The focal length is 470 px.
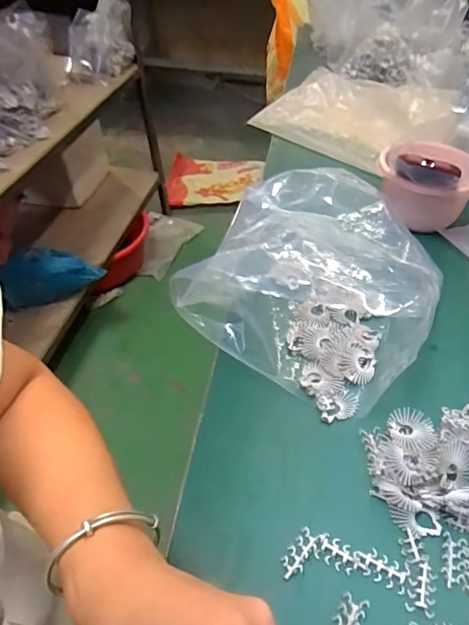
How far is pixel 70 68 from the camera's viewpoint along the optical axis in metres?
1.509

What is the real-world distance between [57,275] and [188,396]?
1.556 ft

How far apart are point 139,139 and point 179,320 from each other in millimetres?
1329

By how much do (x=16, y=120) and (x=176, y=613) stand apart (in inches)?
47.02

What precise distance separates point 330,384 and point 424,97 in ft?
2.308

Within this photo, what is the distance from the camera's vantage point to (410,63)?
99.7 centimetres

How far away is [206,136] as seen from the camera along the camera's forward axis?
245.9 cm

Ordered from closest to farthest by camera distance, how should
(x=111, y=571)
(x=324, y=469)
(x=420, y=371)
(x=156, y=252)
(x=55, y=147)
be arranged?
(x=111, y=571) < (x=324, y=469) < (x=420, y=371) < (x=55, y=147) < (x=156, y=252)

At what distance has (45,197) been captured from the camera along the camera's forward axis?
5.381 feet

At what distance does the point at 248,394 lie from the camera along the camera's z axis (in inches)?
17.80

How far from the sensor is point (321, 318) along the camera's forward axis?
1.765ft

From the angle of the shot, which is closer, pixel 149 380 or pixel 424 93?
pixel 424 93

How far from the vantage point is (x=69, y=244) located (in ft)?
5.595

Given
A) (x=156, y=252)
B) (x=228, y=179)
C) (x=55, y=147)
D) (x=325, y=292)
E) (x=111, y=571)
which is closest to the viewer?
(x=111, y=571)

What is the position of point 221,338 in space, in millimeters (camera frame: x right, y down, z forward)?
(-9, 27, 475)

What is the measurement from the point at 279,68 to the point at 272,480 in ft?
4.999

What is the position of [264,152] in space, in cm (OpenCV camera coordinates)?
(16.0, -75.4, 223.8)

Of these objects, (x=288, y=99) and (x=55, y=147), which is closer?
(x=288, y=99)

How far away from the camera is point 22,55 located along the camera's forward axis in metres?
1.215

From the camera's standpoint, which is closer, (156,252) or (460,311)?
(460,311)

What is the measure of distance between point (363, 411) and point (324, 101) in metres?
0.724

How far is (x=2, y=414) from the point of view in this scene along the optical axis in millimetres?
327

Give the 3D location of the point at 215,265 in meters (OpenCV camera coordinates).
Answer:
(-0.014, -0.042, 0.430)
